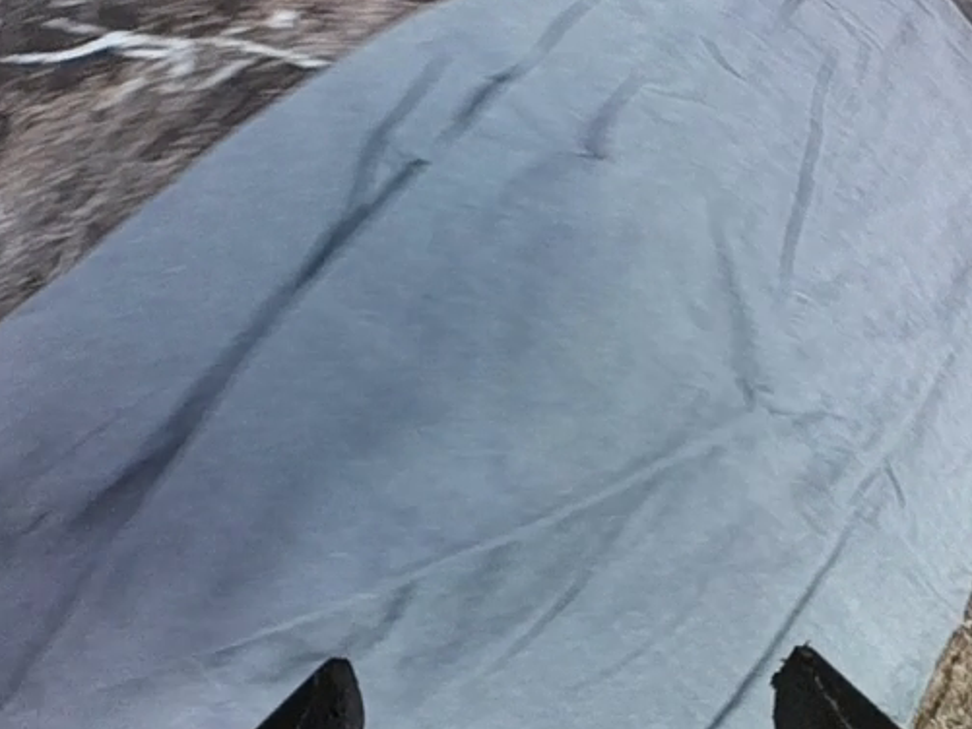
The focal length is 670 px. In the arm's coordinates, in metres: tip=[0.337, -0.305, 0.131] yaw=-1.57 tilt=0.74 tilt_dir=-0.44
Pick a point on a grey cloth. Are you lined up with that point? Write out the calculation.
Grey cloth: pixel (600, 353)
Where the gripper would land if it went straight down: (436, 592)
Gap right in the picture ≈ 0.053 m
Gap up in the picture ≈ 0.078 m
Picture right, in the arm's axes = (cos(yaw), sin(yaw)) = (cos(-1.57), sin(-1.57)) = (0.001, -1.000)
Picture up, in the arm's axes = (-sin(yaw), cos(yaw)) = (1.000, 0.001)
Move = gap right × picture right + gap up × picture up = 0.053 × (0.001, -1.000) + 0.078 × (1.000, 0.001) = (0.078, -0.053) m
New position = tip + move = (0.337, -0.305) + (0.078, -0.053) = (0.415, -0.358) m
Distance to move = √(0.078² + (-0.053)²) = 0.094 m
Lined up (within 0.02 m)? 0.094 ≥ 0.02, so no
